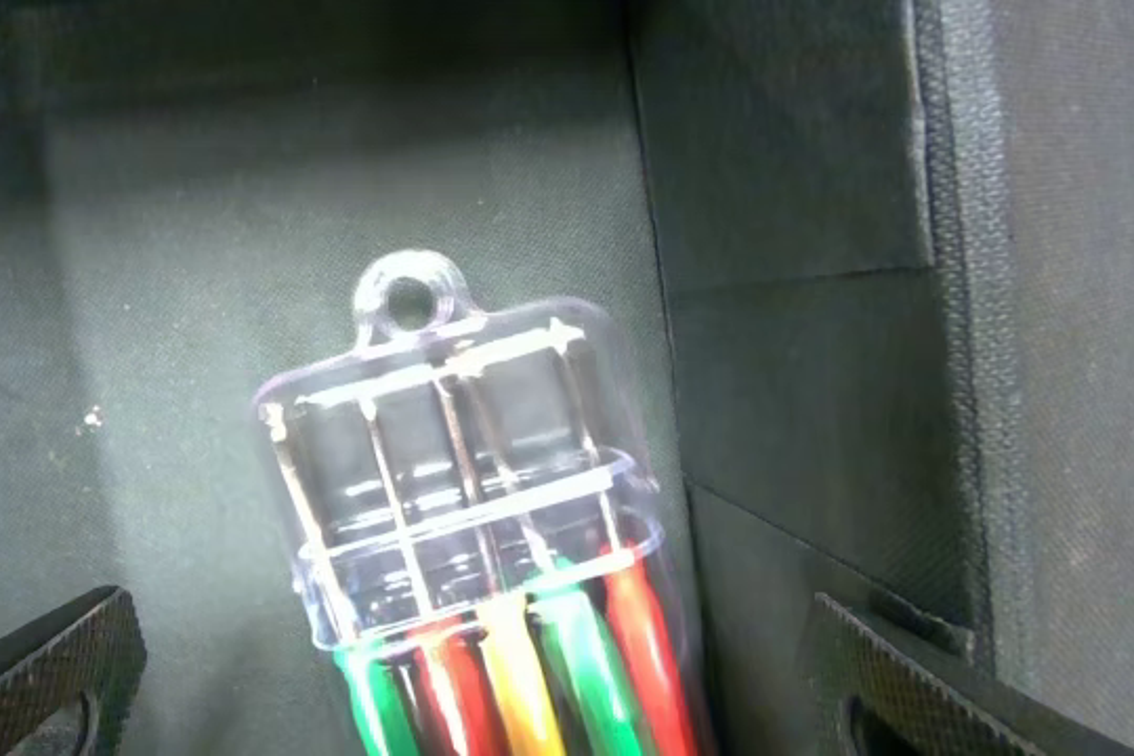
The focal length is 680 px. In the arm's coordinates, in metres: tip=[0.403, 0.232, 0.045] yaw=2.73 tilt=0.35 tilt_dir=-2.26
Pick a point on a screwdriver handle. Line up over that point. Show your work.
Screwdriver handle: pixel (379, 704)
Where the gripper would land: (450, 520)
Gap right in the image ≈ -0.015 m
Gap up in the image ≈ -0.035 m
Image right, in the arm's axes = (cos(yaw), sin(yaw)) = (cos(2.73), sin(2.73)) = (-0.916, 0.400)
Image up, in the arm's axes = (-sin(yaw), cos(yaw)) = (-0.400, -0.916)
Move = gap right × image right + gap up × image up = -0.015 × (-0.916, 0.400) + (-0.035) × (-0.400, -0.916) = (0.028, 0.026) m
New position = tip + move = (0.403, 0.232) + (0.028, 0.026) = (0.431, 0.258) m
Length of the move = √(0.028² + 0.026²) = 0.038 m
Lined up before moving (within 0.02 m)? 0.038 ≥ 0.02, so no
